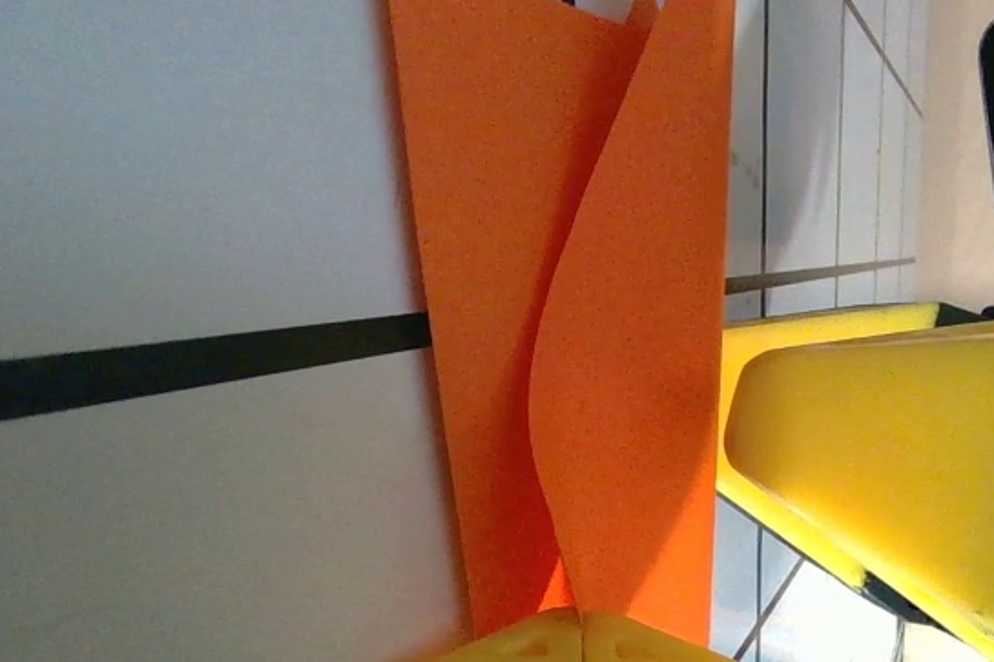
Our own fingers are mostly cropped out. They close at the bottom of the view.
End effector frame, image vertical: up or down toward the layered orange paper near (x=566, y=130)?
up

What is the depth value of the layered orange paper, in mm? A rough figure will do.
97

